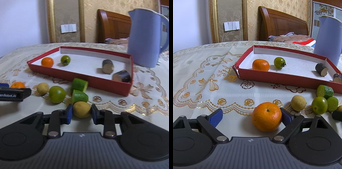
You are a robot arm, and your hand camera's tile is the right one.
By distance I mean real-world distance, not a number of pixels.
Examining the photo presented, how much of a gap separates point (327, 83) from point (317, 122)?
0.163m

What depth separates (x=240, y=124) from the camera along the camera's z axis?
141mm

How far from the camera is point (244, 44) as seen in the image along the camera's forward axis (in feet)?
1.700

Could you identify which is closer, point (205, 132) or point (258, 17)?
point (205, 132)

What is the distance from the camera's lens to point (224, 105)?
0.556 ft

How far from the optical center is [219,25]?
717 mm

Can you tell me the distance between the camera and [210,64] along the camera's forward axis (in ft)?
1.004

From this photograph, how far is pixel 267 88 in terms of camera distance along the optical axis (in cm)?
21.3

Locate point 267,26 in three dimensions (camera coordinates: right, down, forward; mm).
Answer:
(133, -701, 1029)

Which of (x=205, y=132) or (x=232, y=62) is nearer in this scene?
(x=205, y=132)

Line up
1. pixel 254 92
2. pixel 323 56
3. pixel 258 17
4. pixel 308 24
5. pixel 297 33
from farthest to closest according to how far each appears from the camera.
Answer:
pixel 308 24
pixel 297 33
pixel 258 17
pixel 323 56
pixel 254 92

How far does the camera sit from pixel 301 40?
1225 mm

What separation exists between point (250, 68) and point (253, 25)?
3.299 ft

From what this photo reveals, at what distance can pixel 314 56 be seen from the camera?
33.7 cm

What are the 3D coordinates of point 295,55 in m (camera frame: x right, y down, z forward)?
(0.153, -0.113, 0.352)

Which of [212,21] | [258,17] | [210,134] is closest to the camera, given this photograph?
[210,134]

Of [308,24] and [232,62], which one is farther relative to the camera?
[308,24]

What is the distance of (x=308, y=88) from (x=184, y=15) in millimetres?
989

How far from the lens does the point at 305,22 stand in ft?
6.245

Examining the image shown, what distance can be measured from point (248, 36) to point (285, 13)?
976 millimetres

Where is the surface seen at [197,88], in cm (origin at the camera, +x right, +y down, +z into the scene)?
(-14.5, 0.9, 20.3)

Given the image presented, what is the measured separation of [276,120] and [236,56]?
0.301 metres

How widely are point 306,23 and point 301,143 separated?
2.885 metres
